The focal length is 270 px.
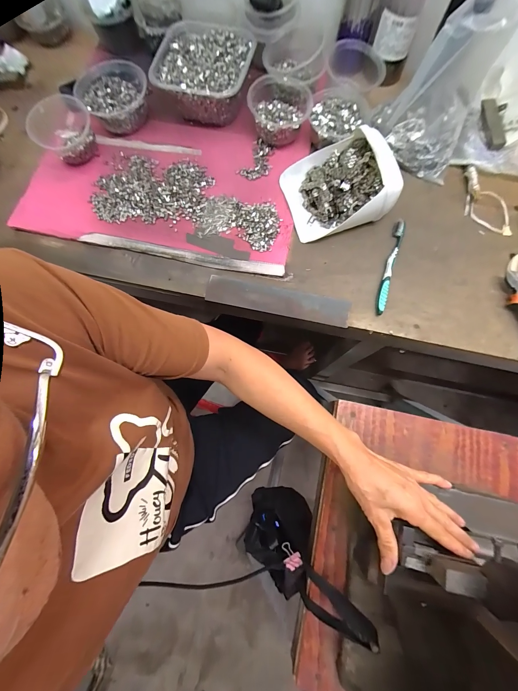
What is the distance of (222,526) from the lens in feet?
3.347

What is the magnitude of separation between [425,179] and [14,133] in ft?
2.805

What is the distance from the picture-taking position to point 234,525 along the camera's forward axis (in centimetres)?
102.0

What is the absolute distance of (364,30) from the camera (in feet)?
1.735

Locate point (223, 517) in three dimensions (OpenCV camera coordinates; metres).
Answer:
(-0.134, 0.655, 1.037)

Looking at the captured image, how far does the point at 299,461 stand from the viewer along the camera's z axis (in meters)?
1.024

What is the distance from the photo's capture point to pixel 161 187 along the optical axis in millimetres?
509

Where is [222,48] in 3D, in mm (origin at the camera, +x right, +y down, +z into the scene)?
(-68, -561, 515)

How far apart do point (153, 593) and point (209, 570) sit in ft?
0.699

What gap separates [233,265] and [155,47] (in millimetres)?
526

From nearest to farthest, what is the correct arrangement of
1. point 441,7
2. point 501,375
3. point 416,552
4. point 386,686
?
point 416,552 < point 386,686 < point 441,7 < point 501,375

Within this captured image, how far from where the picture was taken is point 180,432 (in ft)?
1.556

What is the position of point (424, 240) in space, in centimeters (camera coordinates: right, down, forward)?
(30.0, -19.0, 49.4)

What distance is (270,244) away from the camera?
19.16 inches

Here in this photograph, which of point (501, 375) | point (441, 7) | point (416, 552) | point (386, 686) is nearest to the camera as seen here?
point (416, 552)

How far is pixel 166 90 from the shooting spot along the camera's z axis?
504mm

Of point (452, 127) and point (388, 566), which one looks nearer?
point (388, 566)

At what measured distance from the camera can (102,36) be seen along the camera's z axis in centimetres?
58.4

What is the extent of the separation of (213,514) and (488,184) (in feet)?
2.682

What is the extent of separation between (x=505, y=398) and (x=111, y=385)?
3.923 feet

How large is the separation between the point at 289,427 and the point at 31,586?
30.5cm

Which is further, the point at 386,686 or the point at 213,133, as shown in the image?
the point at 213,133
